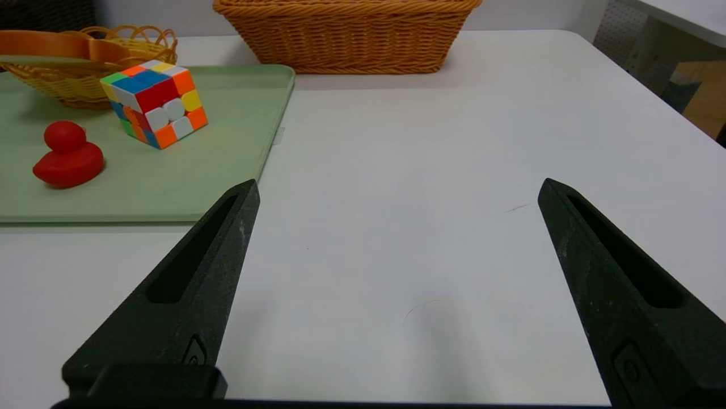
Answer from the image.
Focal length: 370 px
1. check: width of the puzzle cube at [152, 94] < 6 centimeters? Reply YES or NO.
NO
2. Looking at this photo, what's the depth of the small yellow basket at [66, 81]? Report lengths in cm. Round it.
36 centimeters
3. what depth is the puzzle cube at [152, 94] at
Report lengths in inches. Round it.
12 inches
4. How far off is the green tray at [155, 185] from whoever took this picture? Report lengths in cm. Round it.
30 centimeters
